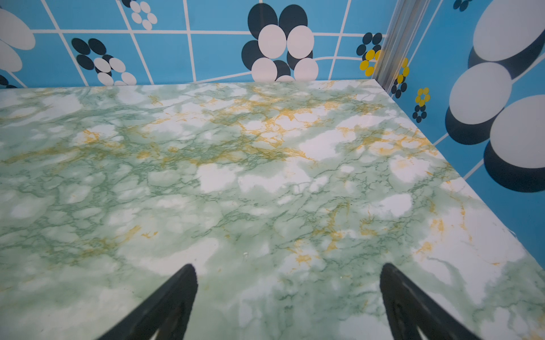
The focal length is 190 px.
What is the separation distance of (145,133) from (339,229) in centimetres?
28.3

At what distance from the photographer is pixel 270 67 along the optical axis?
40.5cm

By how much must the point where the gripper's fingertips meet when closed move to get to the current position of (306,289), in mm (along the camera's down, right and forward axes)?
(46, 17, 62)

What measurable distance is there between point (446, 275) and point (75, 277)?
1.023 feet

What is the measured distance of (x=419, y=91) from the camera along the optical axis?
36.5 centimetres

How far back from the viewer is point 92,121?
27.8 cm

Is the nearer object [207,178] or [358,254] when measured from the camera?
[358,254]

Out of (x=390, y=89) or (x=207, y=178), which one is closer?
(x=207, y=178)

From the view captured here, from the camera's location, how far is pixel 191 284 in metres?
0.089

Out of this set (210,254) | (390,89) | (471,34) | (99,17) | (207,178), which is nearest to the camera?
(210,254)

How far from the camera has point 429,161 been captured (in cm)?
25.7

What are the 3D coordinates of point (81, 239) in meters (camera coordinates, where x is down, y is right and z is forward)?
(0.064, -0.187, 0.173)

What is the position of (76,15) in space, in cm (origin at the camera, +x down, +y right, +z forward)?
(-22.6, -34.2, 30.8)

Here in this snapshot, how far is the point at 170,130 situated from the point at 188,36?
0.622 ft

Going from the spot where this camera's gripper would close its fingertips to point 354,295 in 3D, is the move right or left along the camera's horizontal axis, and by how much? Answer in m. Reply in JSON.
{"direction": "right", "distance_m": 0.056}

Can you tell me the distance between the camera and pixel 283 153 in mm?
254

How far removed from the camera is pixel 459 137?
29.8 cm

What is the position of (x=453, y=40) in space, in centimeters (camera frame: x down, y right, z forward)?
(-18.3, 26.0, 29.8)

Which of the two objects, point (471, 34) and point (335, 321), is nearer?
point (335, 321)

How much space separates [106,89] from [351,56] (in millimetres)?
472

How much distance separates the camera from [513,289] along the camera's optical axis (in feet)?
0.534

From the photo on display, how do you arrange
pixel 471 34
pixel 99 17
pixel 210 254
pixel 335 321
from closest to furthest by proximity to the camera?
pixel 335 321
pixel 210 254
pixel 471 34
pixel 99 17

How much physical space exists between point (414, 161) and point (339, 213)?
0.136m

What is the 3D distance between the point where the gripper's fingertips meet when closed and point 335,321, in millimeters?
87

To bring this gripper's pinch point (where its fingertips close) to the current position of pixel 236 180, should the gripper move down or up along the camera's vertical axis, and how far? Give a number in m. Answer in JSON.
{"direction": "up", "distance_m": 0.033}

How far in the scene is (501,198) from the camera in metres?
0.249

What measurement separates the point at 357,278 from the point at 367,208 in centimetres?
6.9
